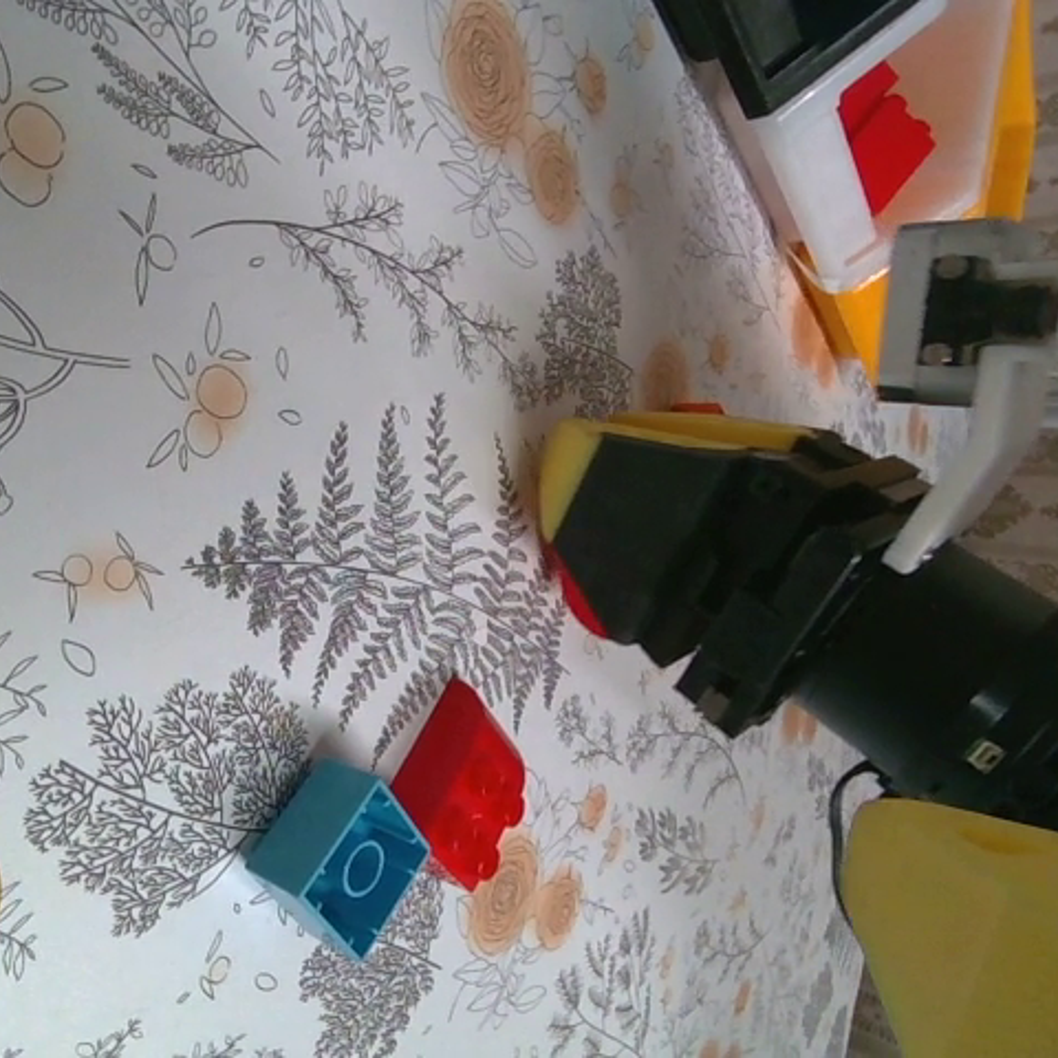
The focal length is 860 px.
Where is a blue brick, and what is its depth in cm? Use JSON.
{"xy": [342, 854], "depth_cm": 19.4}
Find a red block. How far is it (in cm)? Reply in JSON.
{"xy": [461, 781], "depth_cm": 22.6}
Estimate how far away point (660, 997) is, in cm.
39.1
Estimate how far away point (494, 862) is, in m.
0.23
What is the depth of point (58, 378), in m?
0.15
